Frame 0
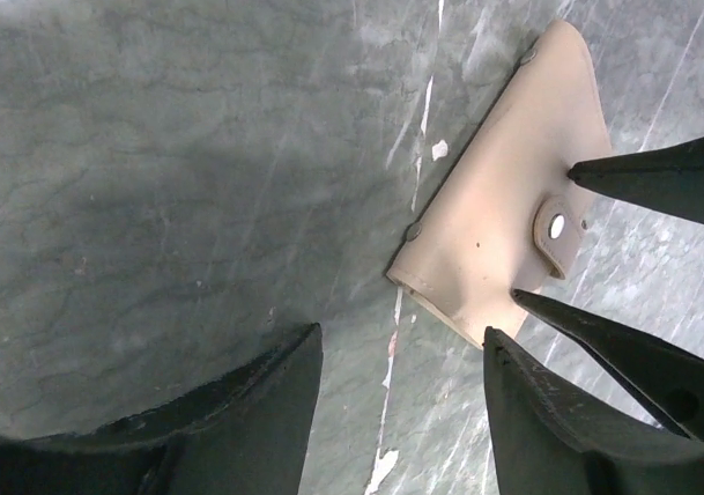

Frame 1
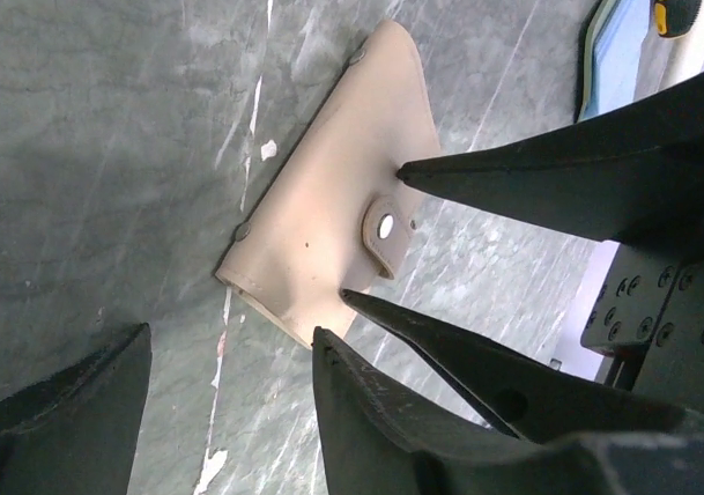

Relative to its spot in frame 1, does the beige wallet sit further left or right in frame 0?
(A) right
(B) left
(A)
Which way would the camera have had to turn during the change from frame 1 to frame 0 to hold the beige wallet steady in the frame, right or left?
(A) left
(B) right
(B)
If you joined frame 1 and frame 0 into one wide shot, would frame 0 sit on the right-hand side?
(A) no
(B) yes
(A)
